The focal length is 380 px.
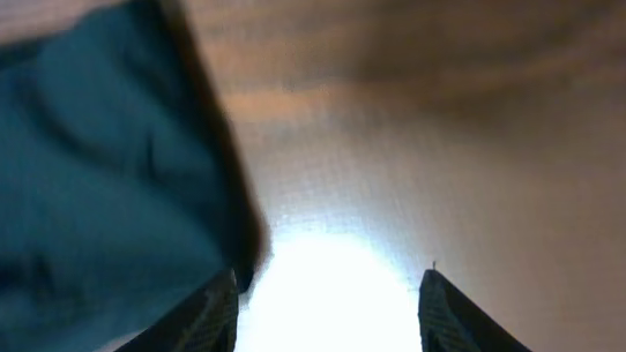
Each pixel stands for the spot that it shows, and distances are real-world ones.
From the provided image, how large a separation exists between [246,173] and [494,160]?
0.377 ft

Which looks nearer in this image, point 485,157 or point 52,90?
point 485,157

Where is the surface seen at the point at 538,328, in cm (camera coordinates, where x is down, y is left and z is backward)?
(7.0, -10.3, -16.8)

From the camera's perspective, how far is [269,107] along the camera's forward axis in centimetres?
17.7

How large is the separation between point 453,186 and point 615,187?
6.7cm

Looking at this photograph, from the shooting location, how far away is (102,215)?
0.200 m

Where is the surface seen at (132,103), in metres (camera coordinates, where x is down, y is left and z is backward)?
(-0.035, 0.087, -0.183)

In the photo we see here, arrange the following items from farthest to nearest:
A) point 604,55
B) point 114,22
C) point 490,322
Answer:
point 114,22
point 604,55
point 490,322

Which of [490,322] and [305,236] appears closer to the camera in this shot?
[490,322]

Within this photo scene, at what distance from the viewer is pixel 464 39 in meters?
0.157

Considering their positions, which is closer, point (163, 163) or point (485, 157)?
point (485, 157)

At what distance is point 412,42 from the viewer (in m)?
0.161

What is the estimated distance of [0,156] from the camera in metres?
0.205

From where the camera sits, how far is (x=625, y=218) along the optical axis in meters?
0.154

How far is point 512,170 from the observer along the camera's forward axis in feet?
0.527

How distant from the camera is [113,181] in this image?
0.194m

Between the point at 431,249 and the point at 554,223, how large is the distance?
2.15 inches

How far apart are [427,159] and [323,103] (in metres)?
0.054

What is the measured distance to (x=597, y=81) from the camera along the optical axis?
14.9 centimetres

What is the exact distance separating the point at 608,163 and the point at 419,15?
0.336ft

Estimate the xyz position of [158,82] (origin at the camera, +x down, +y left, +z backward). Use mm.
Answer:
(-45, 73, -180)

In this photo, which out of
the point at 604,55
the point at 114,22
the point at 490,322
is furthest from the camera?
the point at 114,22

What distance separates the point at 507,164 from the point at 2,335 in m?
0.284
